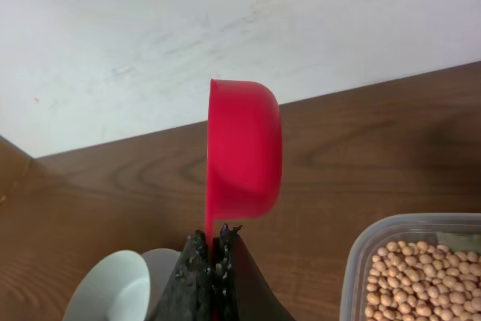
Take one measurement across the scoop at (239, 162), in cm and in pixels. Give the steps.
Physical size ≈ 2.2 cm
Edges: (207, 161), (281, 164)
Apparent size = √((281 − 207)² + (164 − 161)²) = 74 px
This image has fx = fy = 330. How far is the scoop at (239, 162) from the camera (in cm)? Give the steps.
Distance from the camera = focal length × physical size ÷ apparent size = 330 × 2.2 ÷ 74 = 9.8 cm
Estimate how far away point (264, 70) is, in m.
0.439
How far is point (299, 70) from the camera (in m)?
0.422
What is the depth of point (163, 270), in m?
0.345
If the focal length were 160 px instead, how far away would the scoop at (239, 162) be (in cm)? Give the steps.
Distance from the camera = focal length × physical size ÷ apparent size = 160 × 2.2 ÷ 74 = 4.8 cm
